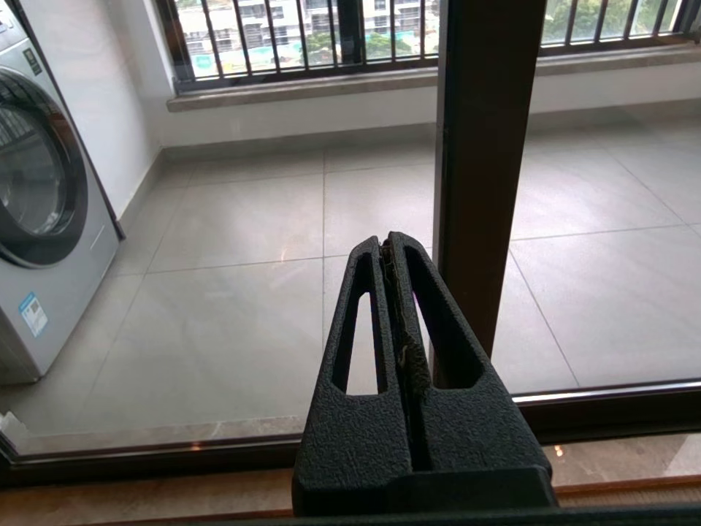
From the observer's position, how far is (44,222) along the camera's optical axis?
1.163 meters

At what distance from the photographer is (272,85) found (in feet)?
6.455

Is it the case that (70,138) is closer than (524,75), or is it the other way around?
(524,75)

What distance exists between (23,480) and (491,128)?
3.712ft

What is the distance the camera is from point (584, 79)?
1.992 meters

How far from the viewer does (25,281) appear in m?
1.098

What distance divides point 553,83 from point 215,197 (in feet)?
4.828

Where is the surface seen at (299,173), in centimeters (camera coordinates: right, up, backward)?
(-20.4, 34.7, -183.9)

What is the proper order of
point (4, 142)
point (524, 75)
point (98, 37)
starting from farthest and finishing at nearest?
point (98, 37), point (4, 142), point (524, 75)

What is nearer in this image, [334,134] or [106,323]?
[106,323]

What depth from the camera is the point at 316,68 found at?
201.9 cm

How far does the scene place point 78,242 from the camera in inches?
51.04

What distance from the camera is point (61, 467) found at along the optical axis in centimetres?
97.4

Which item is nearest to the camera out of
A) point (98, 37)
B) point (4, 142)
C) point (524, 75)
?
point (524, 75)

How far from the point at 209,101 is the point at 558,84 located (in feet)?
4.804

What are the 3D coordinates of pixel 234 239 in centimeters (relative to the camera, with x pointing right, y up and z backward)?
(-39.5, 7.7, -158.7)

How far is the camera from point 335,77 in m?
1.971

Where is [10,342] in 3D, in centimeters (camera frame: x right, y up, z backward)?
(-80.7, -19.0, -110.0)

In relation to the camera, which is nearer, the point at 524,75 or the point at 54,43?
the point at 524,75

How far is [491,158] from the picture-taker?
0.532 metres

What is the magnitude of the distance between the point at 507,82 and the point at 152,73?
1.787 m

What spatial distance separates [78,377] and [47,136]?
63.3 centimetres

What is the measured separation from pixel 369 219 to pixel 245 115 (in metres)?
0.783
